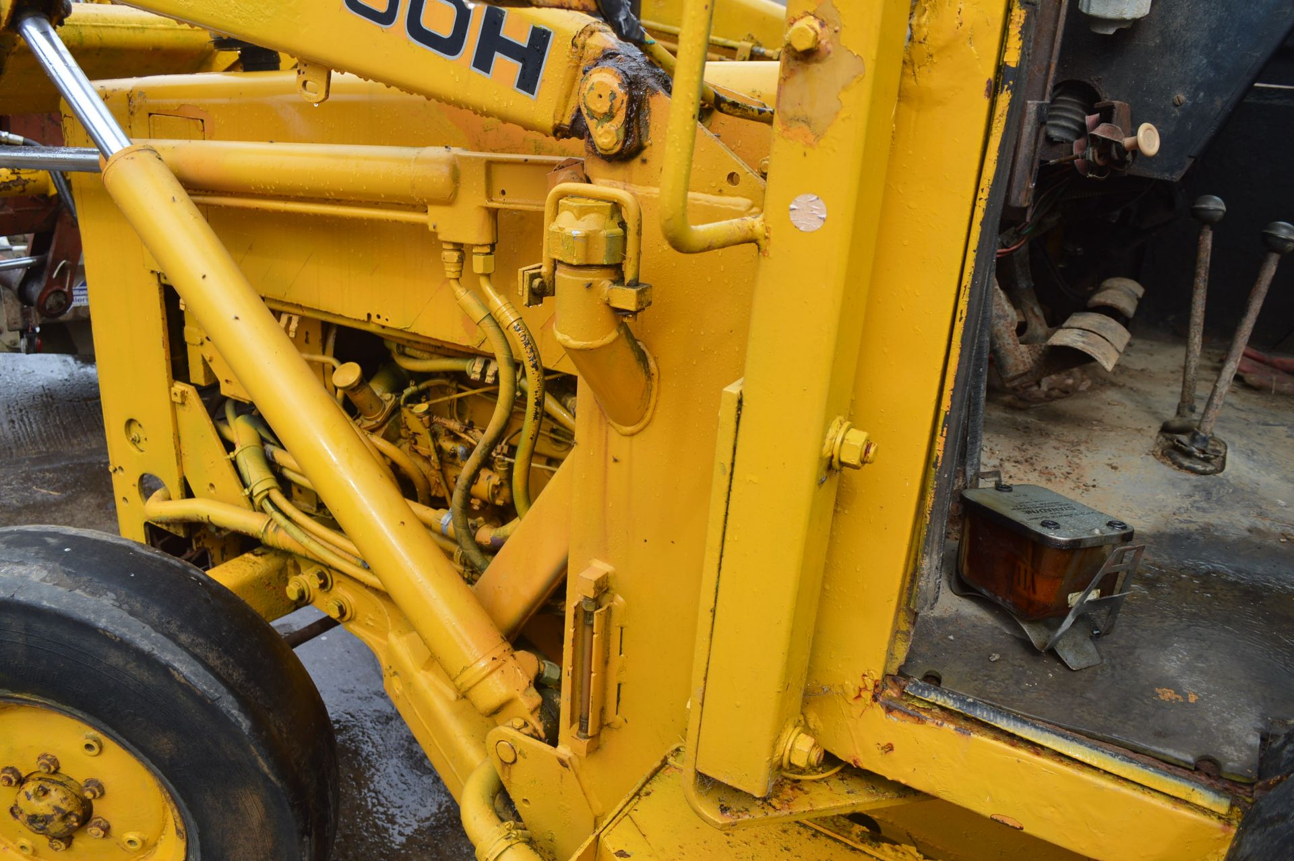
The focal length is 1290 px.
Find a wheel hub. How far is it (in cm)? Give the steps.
Position in the image: (52, 806)
Opposite edges: (16, 797), (92, 814)
Size in pixels = √((92 − 16)² + (814 − 797)²) = 78 px
Actual size ≈ 11.8 cm
Distance = focal length × actual size / size in pixels = 1290 × 11.8 / 78 = 195.2 cm
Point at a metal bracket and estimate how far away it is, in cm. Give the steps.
Position in the image: (1084, 606)
Opposite edges: (1055, 651), (1144, 545)
Size in pixels = √((1144 − 1055)² + (651 − 545)²) = 138 px
Actual size ≈ 18.3 cm
Distance = focal length × actual size / size in pixels = 1290 × 18.3 / 138 = 171.1 cm
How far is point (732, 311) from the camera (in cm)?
152.1
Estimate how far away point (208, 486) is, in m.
2.445
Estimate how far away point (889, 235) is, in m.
1.417
